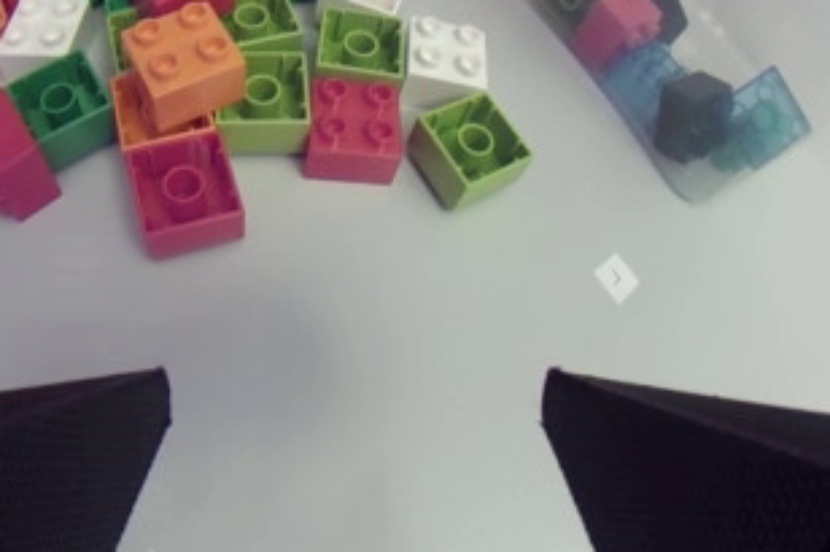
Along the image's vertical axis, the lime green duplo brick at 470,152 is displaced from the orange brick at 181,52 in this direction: down.
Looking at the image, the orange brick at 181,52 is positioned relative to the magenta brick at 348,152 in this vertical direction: up.
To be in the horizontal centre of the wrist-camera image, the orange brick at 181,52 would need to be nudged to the right.
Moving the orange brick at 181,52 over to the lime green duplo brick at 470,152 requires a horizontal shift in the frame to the right.
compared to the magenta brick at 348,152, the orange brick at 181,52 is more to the left in this shot.
